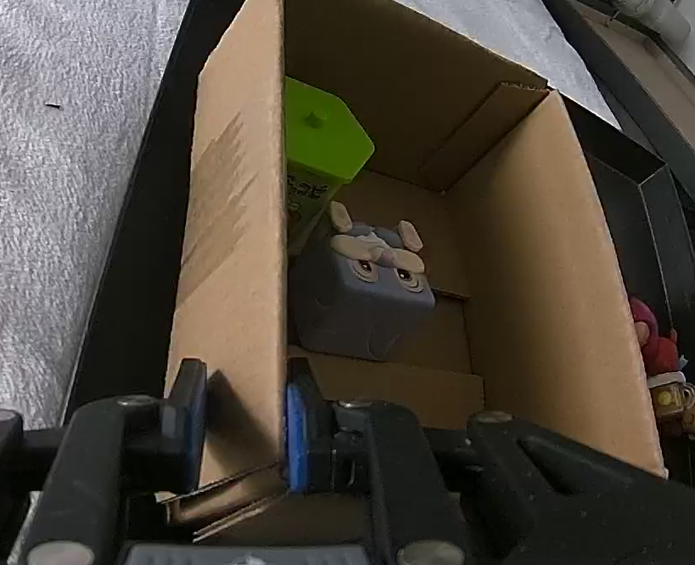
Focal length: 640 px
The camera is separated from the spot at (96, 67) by 26 centimeters.
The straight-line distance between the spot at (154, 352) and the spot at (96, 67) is 14 centimeters.
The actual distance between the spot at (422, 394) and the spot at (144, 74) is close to 18 centimeters.
